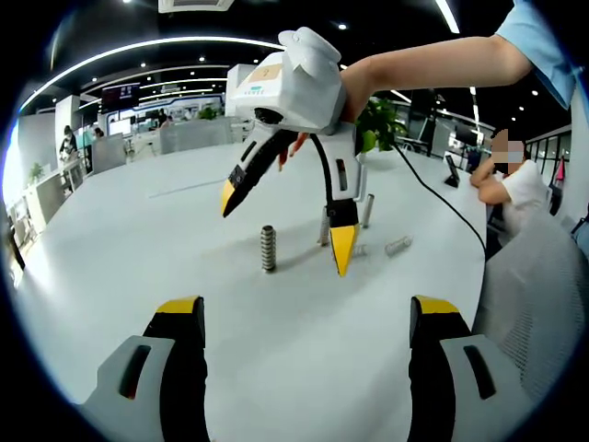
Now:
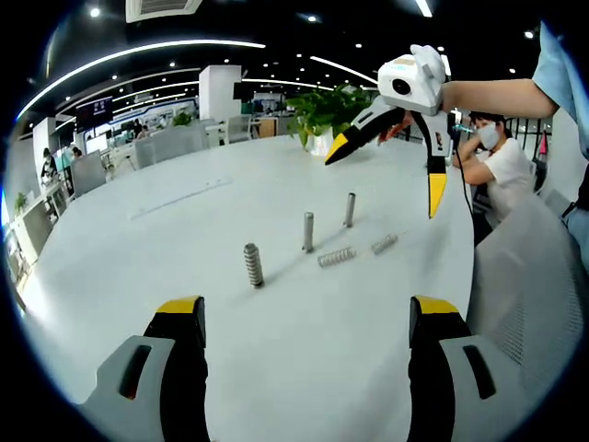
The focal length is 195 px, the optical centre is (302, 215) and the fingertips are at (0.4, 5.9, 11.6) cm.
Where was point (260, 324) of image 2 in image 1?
[268, 308]
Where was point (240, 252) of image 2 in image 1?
[257, 234]
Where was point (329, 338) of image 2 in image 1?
[334, 330]
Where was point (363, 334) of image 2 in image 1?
[368, 331]
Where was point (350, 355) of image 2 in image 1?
[353, 351]
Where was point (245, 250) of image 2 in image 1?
[262, 232]
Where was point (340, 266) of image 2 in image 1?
[352, 262]
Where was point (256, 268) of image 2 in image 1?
[271, 251]
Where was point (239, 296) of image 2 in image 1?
[250, 279]
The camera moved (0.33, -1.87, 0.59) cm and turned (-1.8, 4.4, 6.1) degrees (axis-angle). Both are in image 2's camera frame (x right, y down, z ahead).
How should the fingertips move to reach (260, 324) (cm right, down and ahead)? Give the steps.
Match in image 1: (268, 308)
Lens distortion: too large to triangulate
Depth by eye ≈ 16.8 cm
Right of the camera ≈ -4.1 cm
Down from the camera ≈ 10.8 cm
Offset = (right, down, depth) − fingertips = (-4.1, 10.8, 16.8) − (0.4, 5.9, 11.6) = (-4.5, 4.9, 5.2) cm
If I closed now, would that point be between the fingertips? no
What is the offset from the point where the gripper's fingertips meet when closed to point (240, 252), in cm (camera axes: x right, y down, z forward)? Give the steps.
Match in image 1: (257, 234)
Lens distortion: too large to triangulate
Depth by eye ≈ 26.0 cm
Right of the camera ≈ -8.6 cm
Down from the camera ≈ 5.2 cm
Offset = (right, down, depth) − fingertips = (-8.6, 5.2, 26.0) − (0.4, 5.9, 11.6) = (-9.0, -0.7, 14.4) cm
If I closed now, would that point be between the fingertips? no
